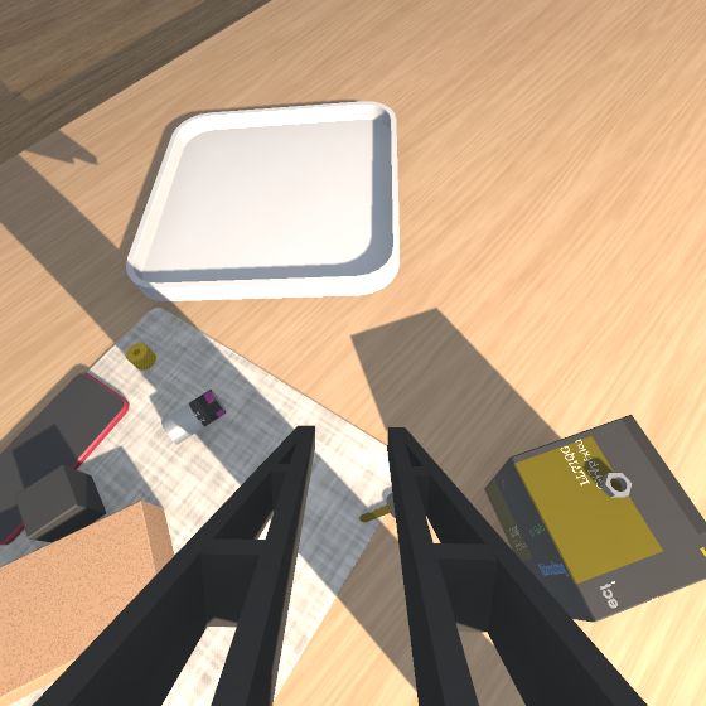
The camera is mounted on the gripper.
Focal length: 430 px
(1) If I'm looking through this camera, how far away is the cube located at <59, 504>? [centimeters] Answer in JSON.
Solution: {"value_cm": 33.8}
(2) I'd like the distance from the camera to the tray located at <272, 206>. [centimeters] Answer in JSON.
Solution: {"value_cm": 53.6}
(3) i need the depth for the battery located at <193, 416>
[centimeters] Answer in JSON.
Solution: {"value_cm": 38.2}
